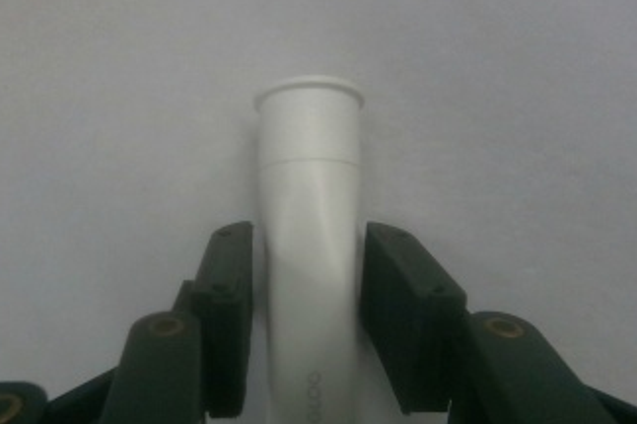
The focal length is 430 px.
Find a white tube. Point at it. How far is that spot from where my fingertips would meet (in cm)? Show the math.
Where the fingertips would meet: pixel (303, 251), depth: about 11.2 cm
White tube: pixel (310, 277), depth: about 9.0 cm
Forward = object depth - fingertip depth = 9.0 - 11.2 = -2.2 cm
Right of the fingertips: about 0.0 cm
Down from the fingertips: about 0.4 cm
Distance = sqrt(forward^2 + right^2 + down^2) = sqrt((-2.2)^2 + 0.0^2 + 0.4^2) = 2.2 cm
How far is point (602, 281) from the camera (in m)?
0.11
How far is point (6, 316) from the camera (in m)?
0.12
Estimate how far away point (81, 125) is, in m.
0.12
